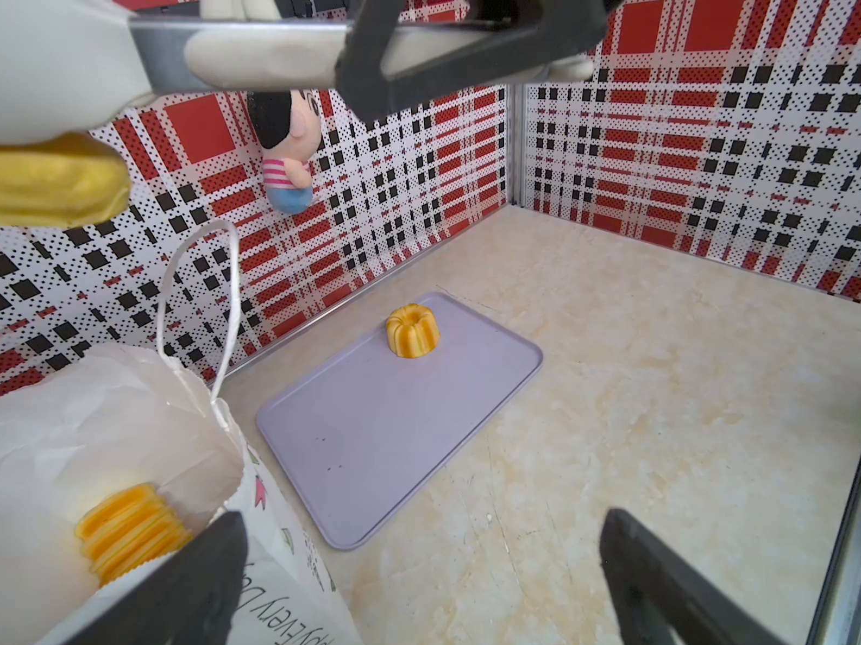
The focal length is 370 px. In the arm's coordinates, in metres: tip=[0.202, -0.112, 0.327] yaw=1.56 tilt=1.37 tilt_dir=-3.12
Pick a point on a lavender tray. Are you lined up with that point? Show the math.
Lavender tray: pixel (369, 424)
Where the gripper would land, going straight down: below the image
Offset right in the image ≈ -0.120 m
Offset up in the image ≈ 0.274 m
Image right, in the arm's axes = (cos(yaw), sin(yaw)) = (cos(1.56), sin(1.56)) = (0.011, 1.000)
Image up, in the arm's axes = (-sin(yaw), cos(yaw)) = (-1.000, 0.011)
Move = offset right × image right + offset up × image up = -0.120 × (0.011, 1.000) + 0.274 × (-1.000, 0.011) = (-0.275, -0.117) m
Goal = tip + move = (0.202, -0.112) + (-0.275, -0.117) = (-0.073, -0.229) m
Length of the move = √((-0.275)² + (-0.117)²) = 0.299 m
Lined up (within 0.02 m)? 0.299 ≥ 0.02, so no
